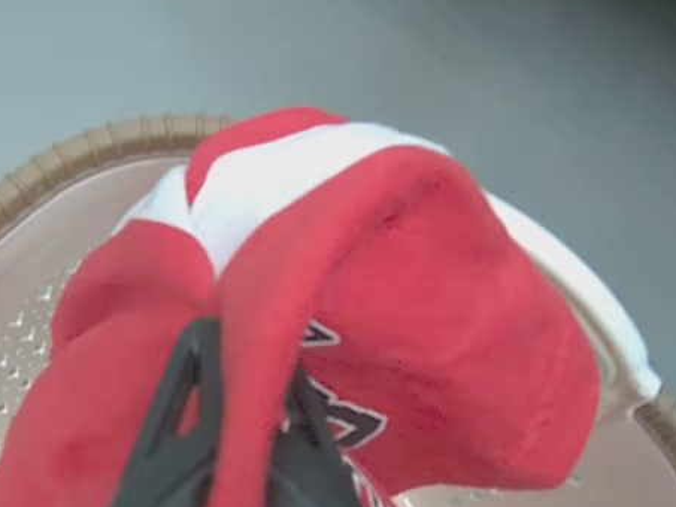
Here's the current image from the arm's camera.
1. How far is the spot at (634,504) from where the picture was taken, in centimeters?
It's roughly 21.3 cm from the lens.
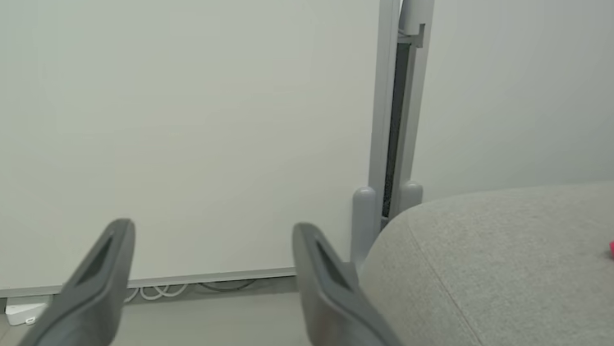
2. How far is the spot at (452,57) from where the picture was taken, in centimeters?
It's roughly 68.7 cm from the lens.
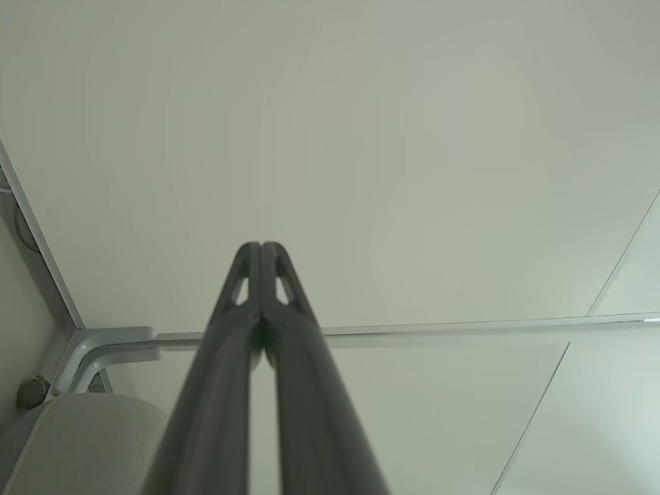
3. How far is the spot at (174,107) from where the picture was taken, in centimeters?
It's roughly 56.2 cm from the lens.
